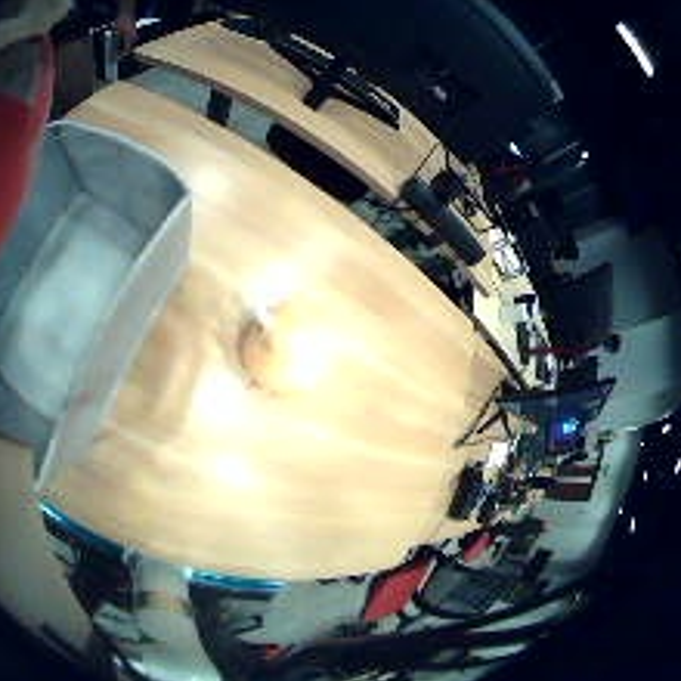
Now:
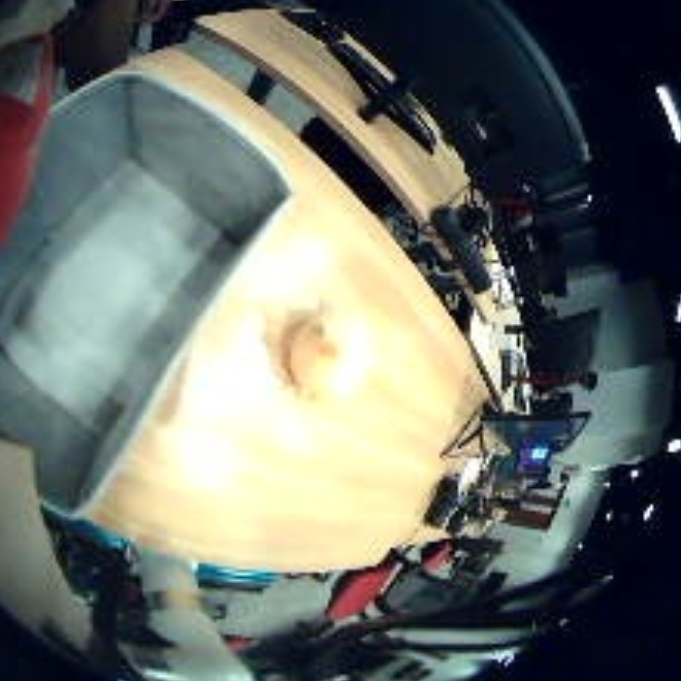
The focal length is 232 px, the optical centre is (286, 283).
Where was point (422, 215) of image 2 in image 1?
[390, 191]
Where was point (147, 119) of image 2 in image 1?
[80, 156]
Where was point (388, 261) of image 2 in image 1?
[361, 247]
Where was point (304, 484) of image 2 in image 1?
[290, 487]
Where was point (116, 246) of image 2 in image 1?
[77, 270]
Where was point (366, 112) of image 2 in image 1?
[311, 99]
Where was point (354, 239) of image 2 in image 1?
[315, 229]
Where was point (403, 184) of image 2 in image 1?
[361, 162]
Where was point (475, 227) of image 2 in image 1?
[452, 194]
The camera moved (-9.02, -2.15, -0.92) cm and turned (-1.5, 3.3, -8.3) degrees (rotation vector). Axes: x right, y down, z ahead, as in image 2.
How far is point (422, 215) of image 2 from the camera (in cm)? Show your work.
Match in image 1: (390, 191)
Lens distortion: too large to triangulate
Estimated depth ≈ 49.2 cm
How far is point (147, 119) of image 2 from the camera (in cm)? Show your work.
Match in image 1: (80, 156)
Lens distortion: too large to triangulate
Estimated depth ≈ 19.1 cm
